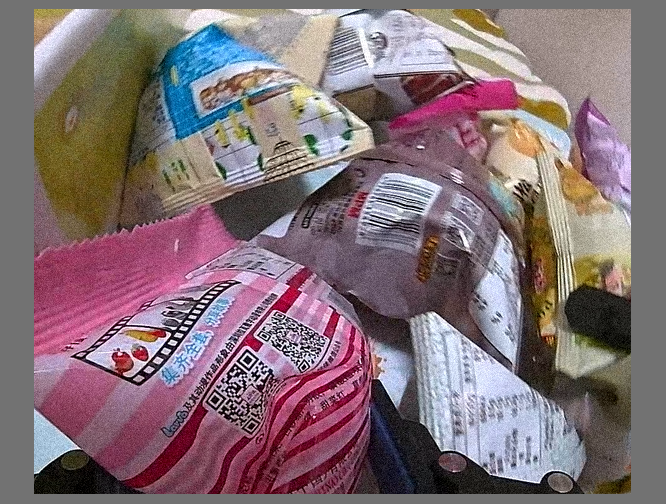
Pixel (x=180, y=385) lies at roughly six centimetres from the camera.
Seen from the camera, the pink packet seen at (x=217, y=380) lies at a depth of six centimetres.
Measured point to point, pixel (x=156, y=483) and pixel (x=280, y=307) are five centimetres apart.
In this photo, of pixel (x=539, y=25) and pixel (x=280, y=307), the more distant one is pixel (x=539, y=25).
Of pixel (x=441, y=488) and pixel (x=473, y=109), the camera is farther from pixel (x=473, y=109).
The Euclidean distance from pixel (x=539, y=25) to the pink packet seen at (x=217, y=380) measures one hundred forty-one centimetres.
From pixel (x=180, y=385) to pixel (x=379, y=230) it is eight centimetres.
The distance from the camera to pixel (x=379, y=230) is twelve centimetres.
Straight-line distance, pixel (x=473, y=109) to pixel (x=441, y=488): sixteen centimetres.
